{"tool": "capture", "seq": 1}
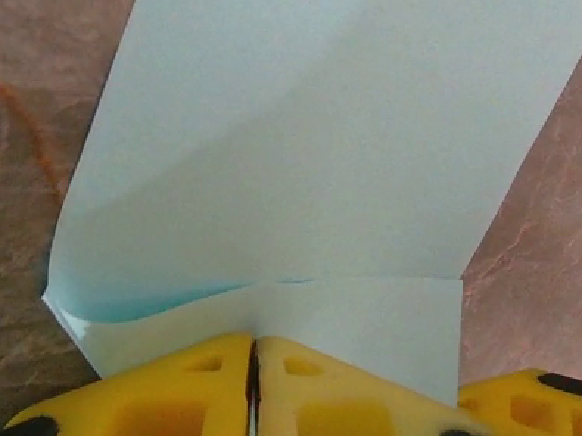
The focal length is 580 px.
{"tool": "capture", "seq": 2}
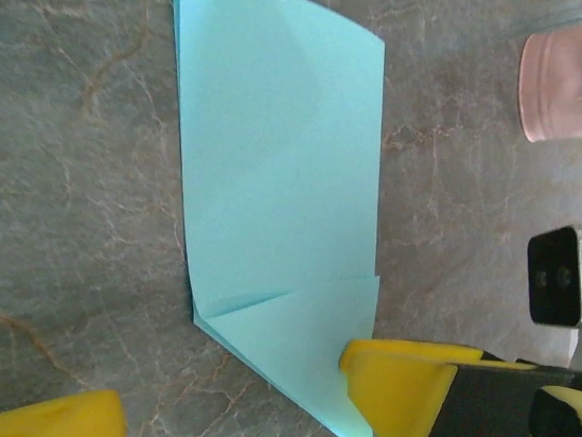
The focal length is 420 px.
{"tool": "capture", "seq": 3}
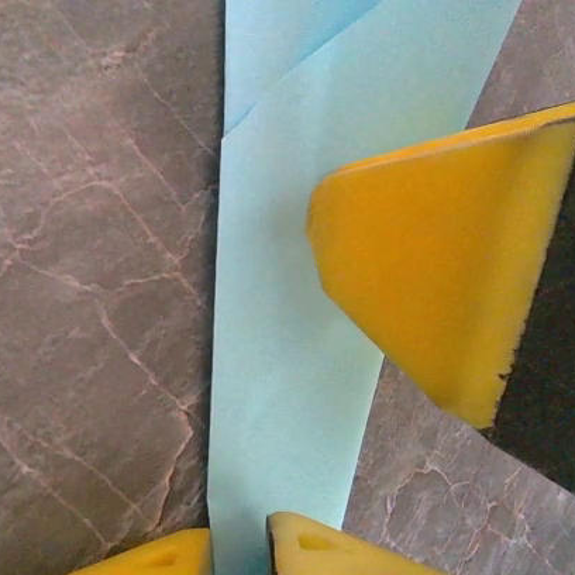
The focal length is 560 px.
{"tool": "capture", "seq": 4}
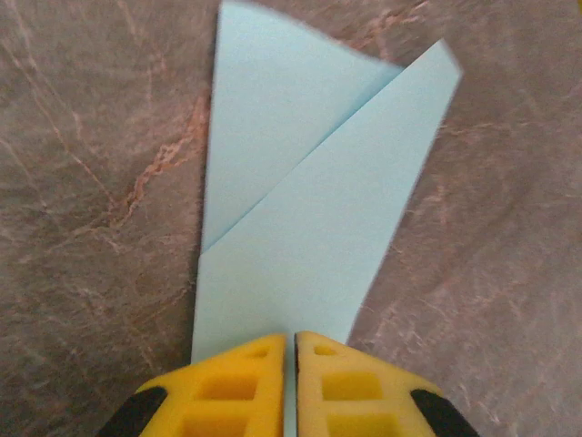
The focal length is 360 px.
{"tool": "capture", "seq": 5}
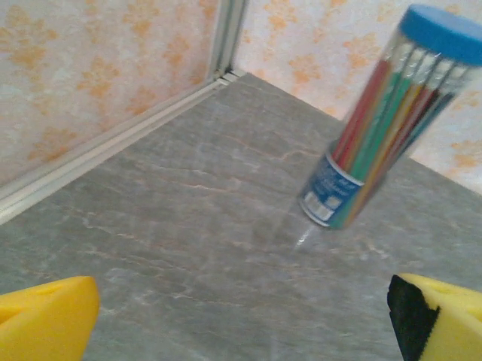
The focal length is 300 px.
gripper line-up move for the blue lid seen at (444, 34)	right by 5.1 inches, up by 3.0 inches
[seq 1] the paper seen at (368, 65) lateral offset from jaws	right by 0.7 inches
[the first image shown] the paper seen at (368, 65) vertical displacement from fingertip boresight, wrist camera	up by 1.8 inches
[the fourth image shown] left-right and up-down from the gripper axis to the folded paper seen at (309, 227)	right by 0.2 inches, up by 1.1 inches
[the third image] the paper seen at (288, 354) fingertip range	1.3 inches
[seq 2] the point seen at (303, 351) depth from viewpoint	6.5 inches
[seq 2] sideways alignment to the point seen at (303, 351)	left by 0.3 inches
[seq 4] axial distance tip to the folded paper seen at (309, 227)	0.6 inches
